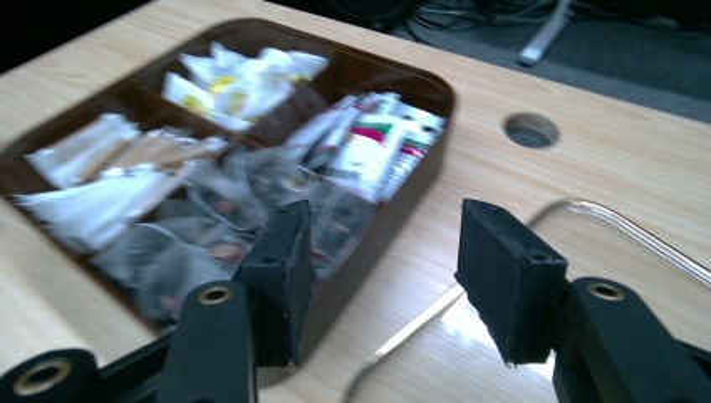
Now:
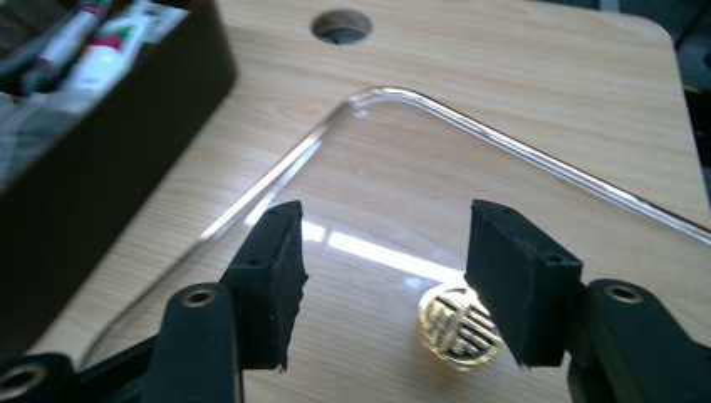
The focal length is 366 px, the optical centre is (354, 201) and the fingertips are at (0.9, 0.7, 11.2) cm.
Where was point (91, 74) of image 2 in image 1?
[358, 159]
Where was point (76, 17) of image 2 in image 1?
[347, 112]
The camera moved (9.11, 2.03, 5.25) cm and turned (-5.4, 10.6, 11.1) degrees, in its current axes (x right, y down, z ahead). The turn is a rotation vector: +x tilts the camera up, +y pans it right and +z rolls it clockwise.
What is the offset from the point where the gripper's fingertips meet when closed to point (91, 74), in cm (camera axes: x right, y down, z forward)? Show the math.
Match in image 1: (358, 159)
Lens distortion: small
Without the rotation = (358, 159) rotated by (5.4, -10.6, -11.1) degrees = (278, 129)
Disparity in x = 278 − 91 = 187 px
Pixels from centre = 278 − 354 = -76 px
Depth = (focal length × move right − pixels from centre × move ahead) ÷ disparity = (366 × 9.11 − (-76) × 5.25) ÷ 187 = (3334.26 − (-399)) ÷ 187 = 3733.26 ÷ 187 = 20.0 cm
Right of the camera ≈ -14.6 cm
Down from the camera ≈ -7.0 cm
Offset = (right, down, depth) − fingertips = (-14.6, -7.0, 20.0) − (0.9, 0.7, 11.2) = (-15.5, -7.7, 8.8) cm
Would closing now pinch that exact spot? no
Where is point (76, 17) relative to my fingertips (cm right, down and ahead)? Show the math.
Match in image 1: (347, 112)
Lens distortion: small
Without the rotation = (347, 112) rotated by (5.4, -10.6, -11.1) degrees = (256, 82)
Disparity in x = 256 − 76 = 180 px
Pixels from centre = 256 − 354 = -98 px
Depth = (focal length × move right − pixels from centre × move ahead) ÷ disparity = (366 × 9.11 − (-98) × 5.25) ÷ 180 = (3334.26 − (-514.5)) ÷ 180 = 3848.76 ÷ 180 = 21.4 cm
Right of the camera ≈ -16.5 cm
Down from the camera ≈ -10.9 cm
Offset = (right, down, depth) − fingertips = (-16.5, -10.9, 21.4) − (0.9, 0.7, 11.2) = (-17.4, -11.6, 10.2) cm
Would closing now pinch that exact spot? no
